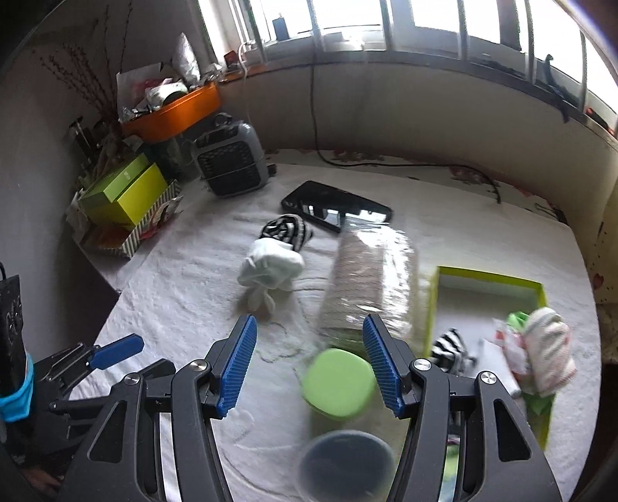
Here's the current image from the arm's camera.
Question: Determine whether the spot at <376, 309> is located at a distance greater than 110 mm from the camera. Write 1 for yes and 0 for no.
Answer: 1

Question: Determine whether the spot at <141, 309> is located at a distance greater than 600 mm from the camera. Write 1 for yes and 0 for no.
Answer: 0

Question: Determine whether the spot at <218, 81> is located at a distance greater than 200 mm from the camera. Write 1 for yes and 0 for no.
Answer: 1

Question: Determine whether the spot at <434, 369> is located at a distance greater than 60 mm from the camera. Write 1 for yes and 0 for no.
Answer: 1

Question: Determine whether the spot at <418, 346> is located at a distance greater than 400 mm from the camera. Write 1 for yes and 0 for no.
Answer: 0

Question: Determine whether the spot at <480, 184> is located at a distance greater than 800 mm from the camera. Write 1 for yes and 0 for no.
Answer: 0

